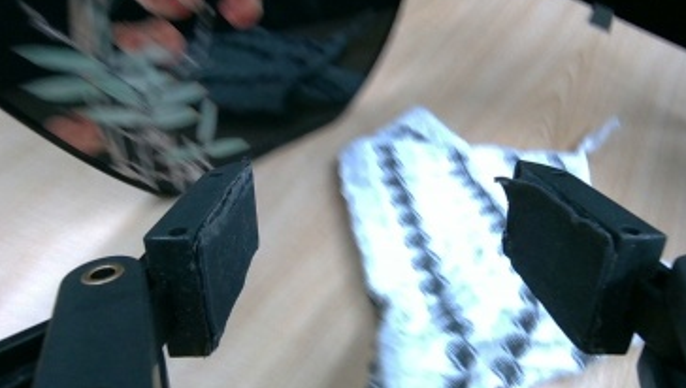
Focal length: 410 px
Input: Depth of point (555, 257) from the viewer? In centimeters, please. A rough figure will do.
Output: 9 centimeters.
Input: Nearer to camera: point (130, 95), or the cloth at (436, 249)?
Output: Point (130, 95).
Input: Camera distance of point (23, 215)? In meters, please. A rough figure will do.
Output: 0.17 meters.
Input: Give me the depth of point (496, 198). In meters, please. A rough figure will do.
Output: 0.19 meters.
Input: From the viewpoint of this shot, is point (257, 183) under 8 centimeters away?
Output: No.
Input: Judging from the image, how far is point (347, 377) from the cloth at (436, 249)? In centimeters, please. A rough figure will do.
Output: 6 centimeters.
